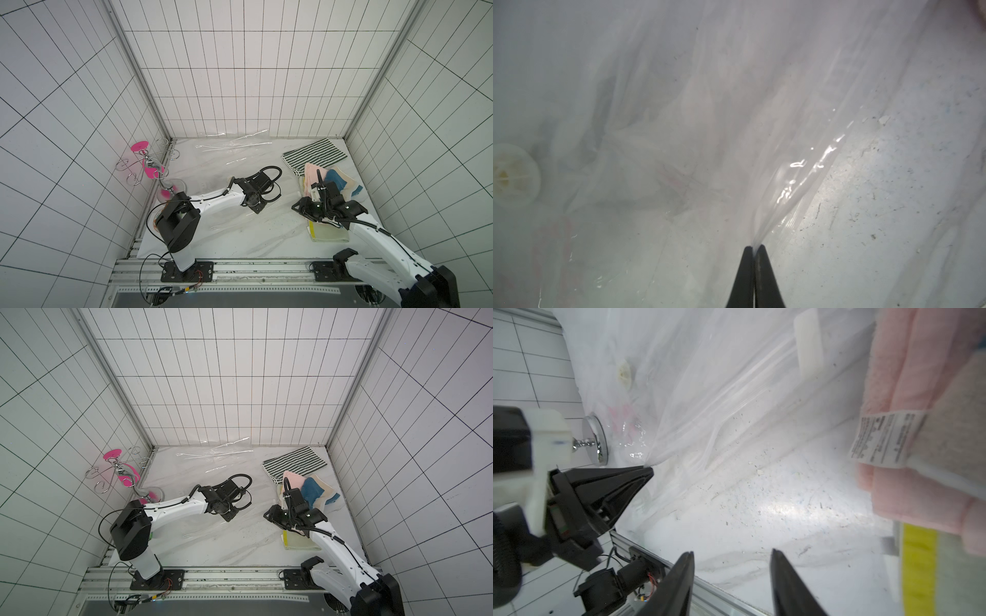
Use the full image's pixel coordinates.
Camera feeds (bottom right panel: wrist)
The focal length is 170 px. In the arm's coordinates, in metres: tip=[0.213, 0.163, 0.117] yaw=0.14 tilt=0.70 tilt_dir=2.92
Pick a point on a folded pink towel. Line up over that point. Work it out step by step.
Folded pink towel: at (909, 388)
Spot straight below the gripper: (799, 496)
Offset right in the image ≈ 0.062 m
Offset up in the image ≈ 0.086 m
Image right, in the arm's axes = (cos(yaw), sin(yaw)) = (cos(0.14), sin(0.14)) = (0.990, 0.140)
Image up, in the arm's axes = (-sin(yaw), cos(yaw)) = (-0.140, 0.990)
Move = offset right × image right + offset up × image up = 0.062 × (0.990, 0.140) + 0.086 × (-0.140, 0.990) = (0.049, 0.094) m
Goal = tip + move = (0.213, 0.163) + (0.049, 0.094) = (0.262, 0.257) m
Length of the move = √(0.049² + 0.094²) = 0.106 m
Already lined up (within 0.02 m)? 0.106 ≥ 0.02, so no
